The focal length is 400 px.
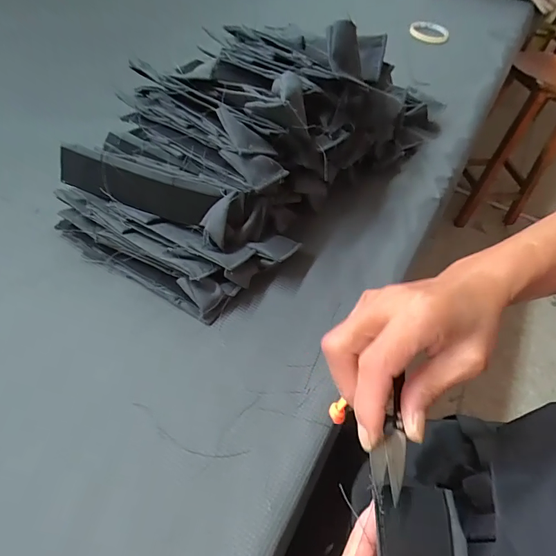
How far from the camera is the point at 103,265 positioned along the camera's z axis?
407 mm

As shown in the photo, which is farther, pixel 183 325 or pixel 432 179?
pixel 432 179

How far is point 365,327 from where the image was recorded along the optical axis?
0.205 metres

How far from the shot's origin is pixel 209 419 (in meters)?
0.320

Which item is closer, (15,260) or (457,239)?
(15,260)

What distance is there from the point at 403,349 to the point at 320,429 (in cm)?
16.1

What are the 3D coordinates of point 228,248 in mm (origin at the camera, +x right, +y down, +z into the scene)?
(-47, -28, 382)

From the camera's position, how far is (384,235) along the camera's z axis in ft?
1.562

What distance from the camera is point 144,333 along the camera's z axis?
1.196 ft

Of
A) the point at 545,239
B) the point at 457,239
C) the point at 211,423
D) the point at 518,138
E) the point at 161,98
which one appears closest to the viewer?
the point at 545,239

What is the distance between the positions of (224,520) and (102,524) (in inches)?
3.17

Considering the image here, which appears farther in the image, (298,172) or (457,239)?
(457,239)

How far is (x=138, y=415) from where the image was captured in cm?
31.7

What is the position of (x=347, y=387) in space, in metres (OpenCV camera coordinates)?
(0.035, 0.056, 0.206)

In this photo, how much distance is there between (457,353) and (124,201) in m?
0.342

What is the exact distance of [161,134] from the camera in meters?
0.414

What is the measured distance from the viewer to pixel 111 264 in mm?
403

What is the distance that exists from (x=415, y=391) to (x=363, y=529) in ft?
0.231

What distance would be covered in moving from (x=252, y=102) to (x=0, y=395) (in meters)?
0.334

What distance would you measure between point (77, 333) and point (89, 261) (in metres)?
0.082

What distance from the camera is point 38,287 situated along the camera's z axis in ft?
1.327

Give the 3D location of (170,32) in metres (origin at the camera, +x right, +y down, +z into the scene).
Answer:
(-0.236, -0.541, 0.883)

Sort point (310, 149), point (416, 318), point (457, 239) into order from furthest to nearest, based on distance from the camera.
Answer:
point (457, 239) → point (310, 149) → point (416, 318)
